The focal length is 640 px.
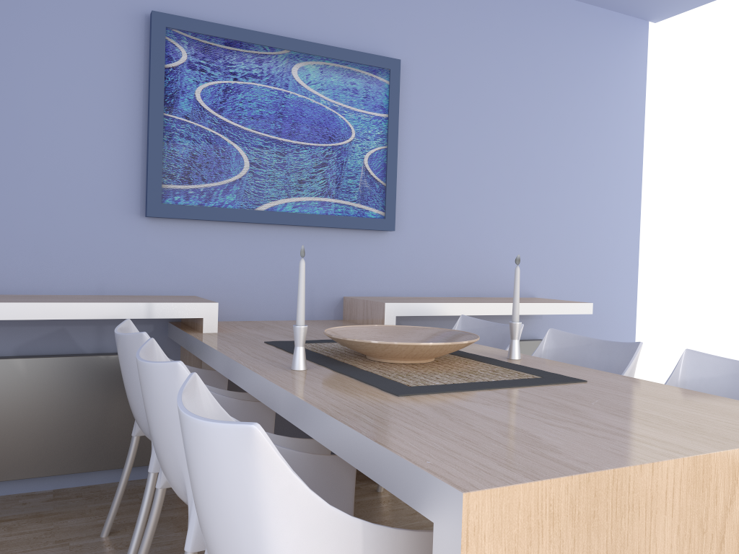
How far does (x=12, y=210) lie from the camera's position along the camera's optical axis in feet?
8.70

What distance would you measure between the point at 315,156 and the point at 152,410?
1.90 metres

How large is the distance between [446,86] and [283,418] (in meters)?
2.01

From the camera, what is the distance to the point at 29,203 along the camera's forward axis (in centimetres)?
268

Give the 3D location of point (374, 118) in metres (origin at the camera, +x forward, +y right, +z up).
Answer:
(3.31, 0.02, 0.82)

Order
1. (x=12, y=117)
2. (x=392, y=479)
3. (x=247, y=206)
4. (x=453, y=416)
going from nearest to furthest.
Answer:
(x=392, y=479), (x=453, y=416), (x=12, y=117), (x=247, y=206)

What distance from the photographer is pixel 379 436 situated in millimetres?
1129

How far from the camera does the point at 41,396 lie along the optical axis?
8.70ft

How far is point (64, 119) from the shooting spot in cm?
272

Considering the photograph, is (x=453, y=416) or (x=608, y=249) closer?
(x=453, y=416)

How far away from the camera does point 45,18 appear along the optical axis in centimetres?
268

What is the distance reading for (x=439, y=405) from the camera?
1394mm

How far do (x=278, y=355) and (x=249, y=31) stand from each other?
1719mm

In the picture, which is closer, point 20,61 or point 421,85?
point 20,61

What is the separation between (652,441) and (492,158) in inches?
109

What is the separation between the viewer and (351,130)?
3.26m

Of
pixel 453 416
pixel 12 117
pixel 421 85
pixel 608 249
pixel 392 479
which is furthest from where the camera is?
pixel 608 249

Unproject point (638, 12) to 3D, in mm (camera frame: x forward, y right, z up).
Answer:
(4143, 1740, 1712)

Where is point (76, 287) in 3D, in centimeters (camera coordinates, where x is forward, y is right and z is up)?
(277, -127, -5)

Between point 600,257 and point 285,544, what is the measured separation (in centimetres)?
366

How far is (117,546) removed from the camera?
2.24 meters

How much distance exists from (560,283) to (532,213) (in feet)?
1.60
